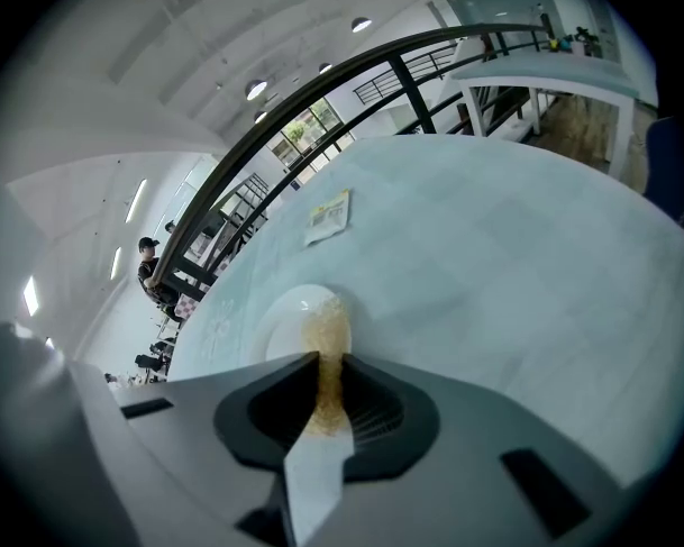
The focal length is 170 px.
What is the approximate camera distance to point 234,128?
3.78 meters

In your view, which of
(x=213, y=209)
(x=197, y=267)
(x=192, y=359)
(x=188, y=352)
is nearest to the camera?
(x=192, y=359)

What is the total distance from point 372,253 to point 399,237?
0.108 ft

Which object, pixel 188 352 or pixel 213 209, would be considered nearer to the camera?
pixel 188 352

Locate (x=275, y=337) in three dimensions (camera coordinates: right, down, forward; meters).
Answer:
(-0.083, 0.081, 0.196)

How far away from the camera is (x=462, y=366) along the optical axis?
87mm

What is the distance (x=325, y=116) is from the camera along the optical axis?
458.5 cm

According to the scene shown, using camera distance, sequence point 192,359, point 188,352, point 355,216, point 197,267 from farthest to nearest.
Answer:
point 197,267 > point 188,352 > point 192,359 > point 355,216

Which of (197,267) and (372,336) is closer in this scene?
(372,336)

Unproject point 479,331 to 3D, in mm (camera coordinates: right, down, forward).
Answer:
(90, 38, 91)

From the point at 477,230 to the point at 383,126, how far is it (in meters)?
6.50

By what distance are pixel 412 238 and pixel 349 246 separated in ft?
0.25

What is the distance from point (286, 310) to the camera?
0.21m

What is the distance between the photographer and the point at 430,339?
0.353 feet

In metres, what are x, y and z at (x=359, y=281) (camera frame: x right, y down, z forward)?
(0.018, 0.008, 0.172)

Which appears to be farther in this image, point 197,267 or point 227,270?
point 197,267

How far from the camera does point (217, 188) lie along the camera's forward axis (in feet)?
1.72

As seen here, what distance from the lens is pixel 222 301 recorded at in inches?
15.59

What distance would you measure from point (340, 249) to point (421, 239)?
0.326 ft

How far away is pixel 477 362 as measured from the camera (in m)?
0.08

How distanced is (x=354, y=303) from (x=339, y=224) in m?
0.13

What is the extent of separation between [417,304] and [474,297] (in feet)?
0.14

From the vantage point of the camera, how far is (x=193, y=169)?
2.99m
